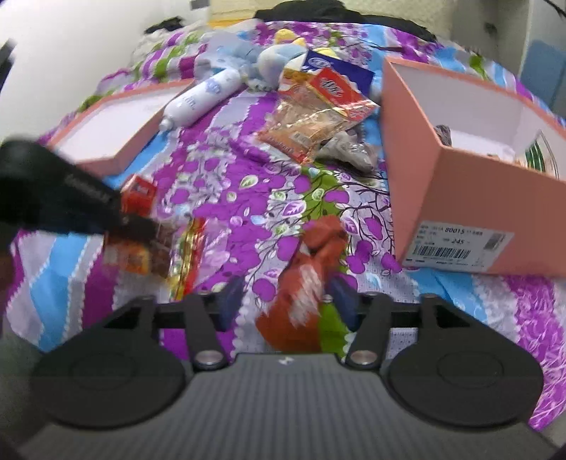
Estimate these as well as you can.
Question: Would the pink open box seen at column 442, row 159 be farther from the viewpoint than the red packet seen at column 138, row 191? (Y/N)
Answer: N

Question: The point at column 311, row 240 is less than 0.3 meters from camera, true? (Y/N)
Answer: Y

Question: Find which of the point at column 259, row 168 and the blurred orange-brown snack packet seen at column 301, row 283 lies farther from the camera.
Answer: point at column 259, row 168

Question: The point at column 157, row 145 is less than 0.7 meters from camera, true? (Y/N)
Answer: Y

Question: What is the Euclidean distance between the red packet seen at column 138, row 191 and the blurred orange-brown snack packet seen at column 301, row 283 (m)? Just the number.
Answer: 0.157

Question: Between the point at column 255, row 55 and the point at column 315, row 246, which is at greater depth?
Answer: point at column 255, row 55

Question: How far is the point at column 157, row 145 from the pink open box seen at column 442, row 159 (m)? Just the number.
Answer: 0.410

